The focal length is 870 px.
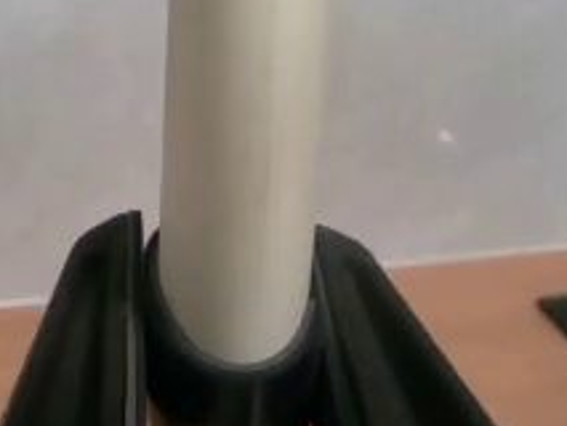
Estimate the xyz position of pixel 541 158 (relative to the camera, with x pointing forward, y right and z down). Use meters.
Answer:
(0.810, 0.221, -0.045)

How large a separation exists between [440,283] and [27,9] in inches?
16.62

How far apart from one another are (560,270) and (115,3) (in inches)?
18.97

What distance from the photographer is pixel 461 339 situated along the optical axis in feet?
2.360

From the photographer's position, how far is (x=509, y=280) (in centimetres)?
81.3

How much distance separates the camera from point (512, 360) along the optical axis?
27.78 inches

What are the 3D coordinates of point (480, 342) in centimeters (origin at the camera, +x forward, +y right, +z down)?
(72.1, 15.4, 10.5)

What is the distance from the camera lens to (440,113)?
29.37 inches

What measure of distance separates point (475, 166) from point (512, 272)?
4.39 inches

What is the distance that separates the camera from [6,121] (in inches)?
24.64

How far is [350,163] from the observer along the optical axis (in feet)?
2.440

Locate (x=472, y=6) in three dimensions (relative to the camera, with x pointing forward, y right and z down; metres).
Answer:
(0.703, 0.139, -0.155)

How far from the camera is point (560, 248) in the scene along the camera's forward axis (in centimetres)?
87.8

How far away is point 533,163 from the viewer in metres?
0.808

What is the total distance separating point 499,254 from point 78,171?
0.411 metres

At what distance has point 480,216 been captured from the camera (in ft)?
2.703

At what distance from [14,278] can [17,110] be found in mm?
150
